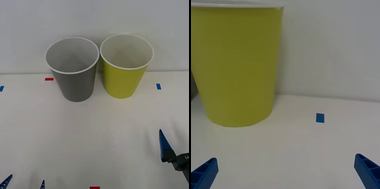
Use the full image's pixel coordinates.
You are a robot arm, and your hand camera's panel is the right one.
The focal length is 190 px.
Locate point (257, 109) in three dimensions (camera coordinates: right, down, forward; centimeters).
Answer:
(-5.9, 3.2, 38.5)

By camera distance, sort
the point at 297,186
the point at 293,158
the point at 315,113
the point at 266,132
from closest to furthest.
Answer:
the point at 297,186
the point at 293,158
the point at 266,132
the point at 315,113

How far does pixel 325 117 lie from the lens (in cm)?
43.4

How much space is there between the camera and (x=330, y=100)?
508mm

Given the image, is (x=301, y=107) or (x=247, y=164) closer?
(x=247, y=164)

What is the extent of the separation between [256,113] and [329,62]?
0.228 m

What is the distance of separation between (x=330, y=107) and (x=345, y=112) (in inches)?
1.57

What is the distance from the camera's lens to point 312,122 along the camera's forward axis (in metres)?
0.412

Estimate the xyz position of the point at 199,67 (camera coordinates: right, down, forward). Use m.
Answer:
(-0.149, -0.047, 0.322)

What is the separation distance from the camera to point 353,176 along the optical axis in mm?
285

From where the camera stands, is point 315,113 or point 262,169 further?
point 315,113

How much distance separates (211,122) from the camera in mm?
396

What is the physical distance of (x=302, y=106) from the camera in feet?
1.558

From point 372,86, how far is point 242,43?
0.365 m

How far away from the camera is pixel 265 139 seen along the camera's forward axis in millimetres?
354

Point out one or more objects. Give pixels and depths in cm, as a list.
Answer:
- light green bin [237,60]: 31.1 cm

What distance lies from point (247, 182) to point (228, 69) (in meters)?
0.185

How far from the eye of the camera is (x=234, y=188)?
255 mm
